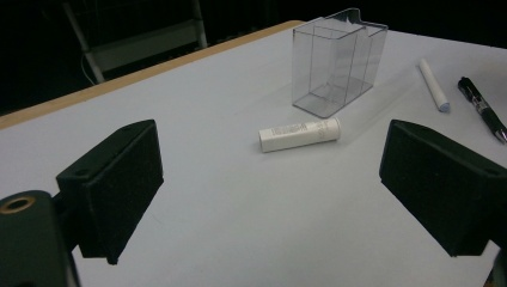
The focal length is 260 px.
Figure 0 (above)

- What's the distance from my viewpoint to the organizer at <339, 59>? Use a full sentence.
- The estimated depth of the organizer at <339, 59> from the camera is 28.8 centimetres.
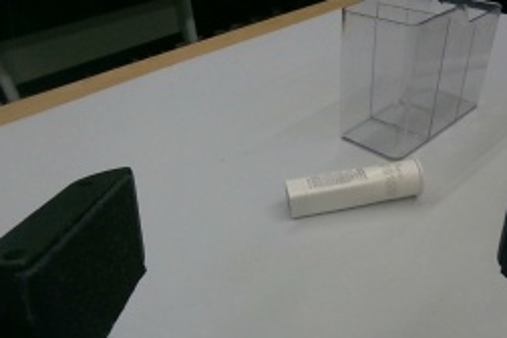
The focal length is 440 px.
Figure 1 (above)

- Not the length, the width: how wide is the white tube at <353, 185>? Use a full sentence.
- The true width of the white tube at <353, 185> is 2.4 centimetres.
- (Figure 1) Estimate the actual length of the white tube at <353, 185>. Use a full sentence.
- Lengthwise, the white tube at <353, 185> comes in at around 8.8 centimetres.
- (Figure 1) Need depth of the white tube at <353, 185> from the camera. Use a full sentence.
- The camera's distance to the white tube at <353, 185> comes out to 28.1 centimetres.
